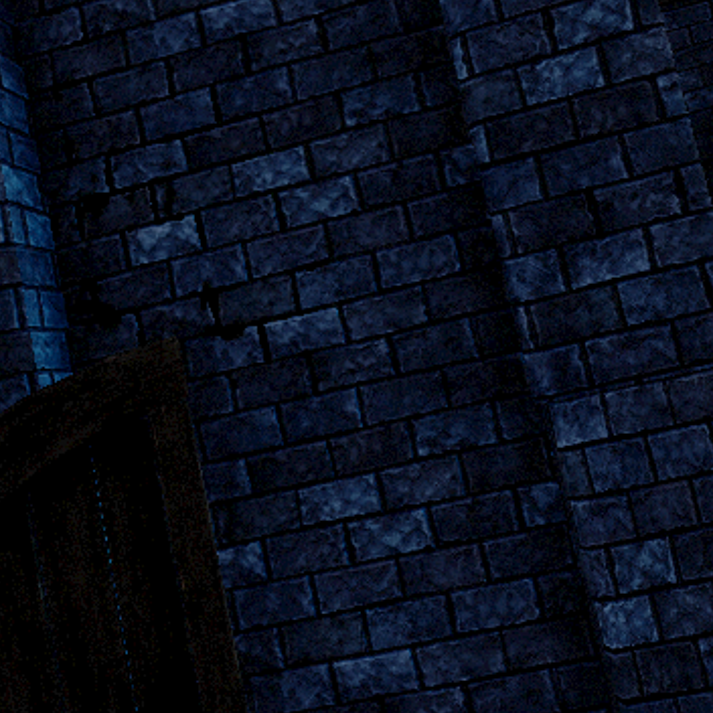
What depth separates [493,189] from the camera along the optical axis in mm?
2470

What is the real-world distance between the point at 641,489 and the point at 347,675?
1506 millimetres

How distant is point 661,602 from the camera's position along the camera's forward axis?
2.33 meters

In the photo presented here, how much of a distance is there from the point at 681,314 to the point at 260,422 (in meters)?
1.84

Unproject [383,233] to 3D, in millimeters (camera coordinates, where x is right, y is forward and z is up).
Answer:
(135, 2856, 552)

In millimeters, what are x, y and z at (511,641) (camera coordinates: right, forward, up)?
(666, 2753, -1185)

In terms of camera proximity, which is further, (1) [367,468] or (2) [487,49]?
(1) [367,468]

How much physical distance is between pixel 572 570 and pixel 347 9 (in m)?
2.66

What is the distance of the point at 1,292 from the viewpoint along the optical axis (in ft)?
9.71

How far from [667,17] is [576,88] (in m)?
3.98

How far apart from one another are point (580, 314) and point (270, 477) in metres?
1.53

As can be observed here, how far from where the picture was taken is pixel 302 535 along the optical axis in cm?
296

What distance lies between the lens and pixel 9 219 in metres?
2.99

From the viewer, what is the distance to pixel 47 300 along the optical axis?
3.12 metres

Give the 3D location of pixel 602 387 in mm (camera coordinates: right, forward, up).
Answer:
(940, 2368, -116)

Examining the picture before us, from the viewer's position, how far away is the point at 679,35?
5221 mm

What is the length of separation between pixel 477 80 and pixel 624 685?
93.1 inches

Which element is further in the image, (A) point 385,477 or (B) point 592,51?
(A) point 385,477

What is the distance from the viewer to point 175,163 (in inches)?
122

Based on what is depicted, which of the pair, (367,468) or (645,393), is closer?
(645,393)

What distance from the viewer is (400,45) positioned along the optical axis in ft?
9.26

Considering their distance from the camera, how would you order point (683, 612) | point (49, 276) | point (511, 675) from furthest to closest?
point (49, 276)
point (511, 675)
point (683, 612)

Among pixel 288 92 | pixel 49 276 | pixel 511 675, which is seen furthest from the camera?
pixel 49 276
